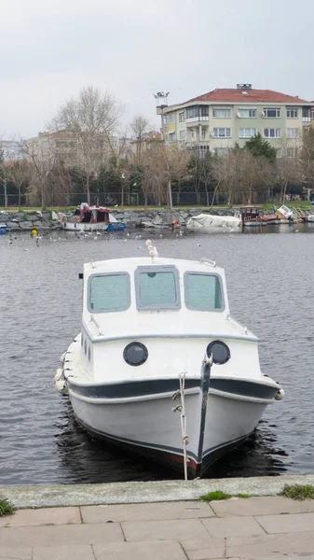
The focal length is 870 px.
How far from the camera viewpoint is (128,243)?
76875 mm

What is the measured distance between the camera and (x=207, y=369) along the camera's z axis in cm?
1243

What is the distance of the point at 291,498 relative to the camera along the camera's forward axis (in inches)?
358

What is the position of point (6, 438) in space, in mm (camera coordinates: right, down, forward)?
(-2940, 3095, 17000)

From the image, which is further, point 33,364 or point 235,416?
point 33,364

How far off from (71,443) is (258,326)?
14183 mm

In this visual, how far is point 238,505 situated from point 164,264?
7.57 m

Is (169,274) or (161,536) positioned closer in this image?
(161,536)

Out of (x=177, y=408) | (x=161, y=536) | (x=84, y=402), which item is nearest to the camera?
(x=161, y=536)

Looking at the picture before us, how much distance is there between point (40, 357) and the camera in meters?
24.8

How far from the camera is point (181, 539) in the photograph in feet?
26.2

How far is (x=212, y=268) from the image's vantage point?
54.3 feet

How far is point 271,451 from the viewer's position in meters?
16.0

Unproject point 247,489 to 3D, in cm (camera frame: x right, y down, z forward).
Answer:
(98, 228, 944)

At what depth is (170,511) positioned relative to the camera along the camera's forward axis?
8.83 meters

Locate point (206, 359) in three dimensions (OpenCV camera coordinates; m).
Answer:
(0.69, 1.12, 12.19)

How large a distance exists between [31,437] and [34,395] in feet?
11.0

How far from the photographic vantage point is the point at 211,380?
13117 millimetres

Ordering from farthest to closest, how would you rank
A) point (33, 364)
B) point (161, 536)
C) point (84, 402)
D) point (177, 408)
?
1. point (33, 364)
2. point (84, 402)
3. point (177, 408)
4. point (161, 536)

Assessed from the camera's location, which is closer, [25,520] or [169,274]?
[25,520]

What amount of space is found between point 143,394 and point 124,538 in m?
5.42

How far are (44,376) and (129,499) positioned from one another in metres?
13.5

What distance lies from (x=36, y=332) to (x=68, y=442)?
12804 mm
